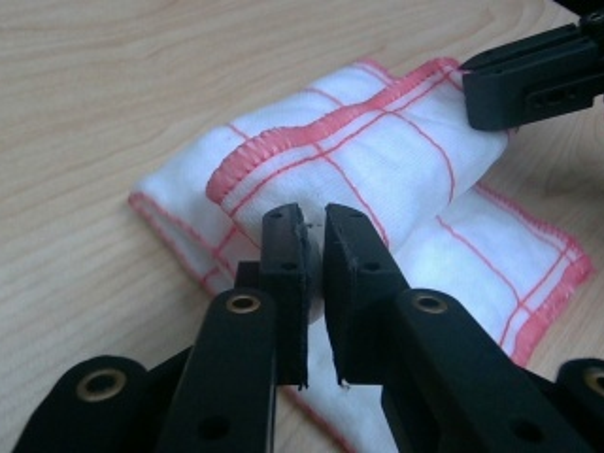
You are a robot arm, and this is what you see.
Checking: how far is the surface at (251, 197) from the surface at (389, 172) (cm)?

4.8 centimeters

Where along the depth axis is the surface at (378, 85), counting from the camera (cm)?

19.0 centimeters

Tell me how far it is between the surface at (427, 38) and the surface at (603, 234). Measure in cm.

16.3 centimeters

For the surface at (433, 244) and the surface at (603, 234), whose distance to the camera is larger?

the surface at (603, 234)

